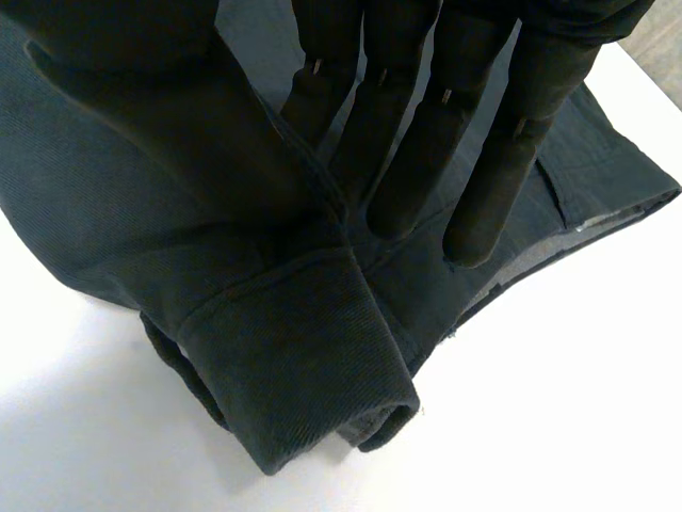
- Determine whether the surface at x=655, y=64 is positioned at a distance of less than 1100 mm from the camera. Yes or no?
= yes
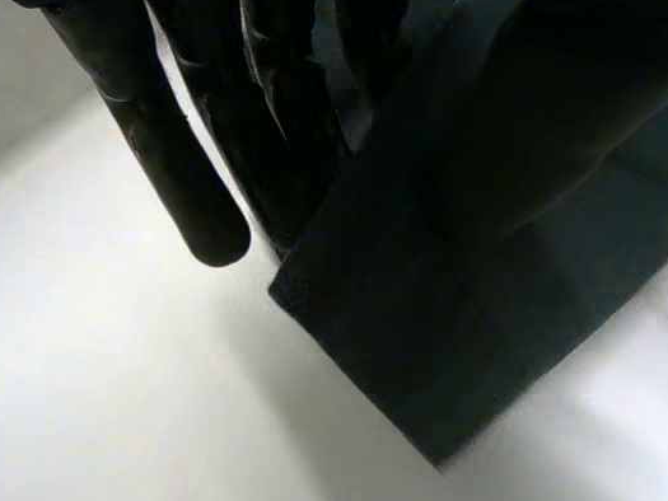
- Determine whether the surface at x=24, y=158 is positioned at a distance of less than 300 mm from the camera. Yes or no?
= no
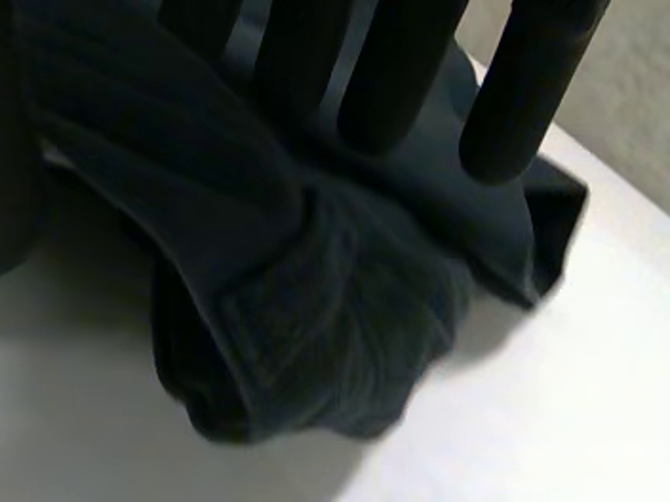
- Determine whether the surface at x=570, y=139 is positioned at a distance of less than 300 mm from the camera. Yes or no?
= no
